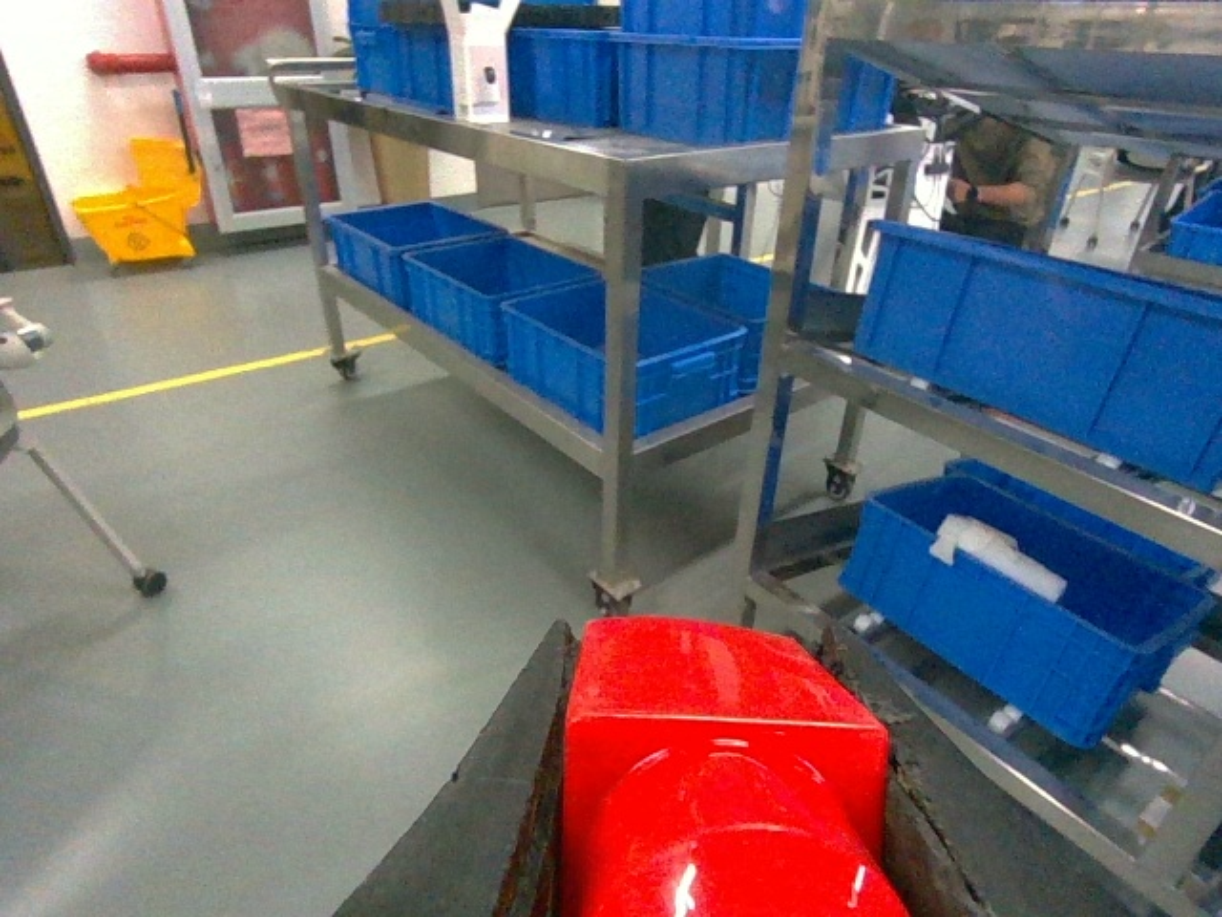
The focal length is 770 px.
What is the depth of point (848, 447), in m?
1.920
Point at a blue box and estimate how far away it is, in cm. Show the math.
Position in the image: (1104, 358)
Opposite edges: (1032, 420), (1069, 262)
Apparent size = sqrt((1069 - 1032)^2 + (420 - 262)^2) = 162 px
True size ≈ 17.6 cm
Distance from the camera = focal length * true size / apparent size = 770 * 17.6 / 162 = 83.7 cm
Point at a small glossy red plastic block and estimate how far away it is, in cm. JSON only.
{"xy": [663, 686], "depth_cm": 8.2}
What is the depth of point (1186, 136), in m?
1.005
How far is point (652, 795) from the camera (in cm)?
7.0
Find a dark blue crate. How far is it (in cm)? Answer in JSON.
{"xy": [1072, 660], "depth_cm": 99.1}
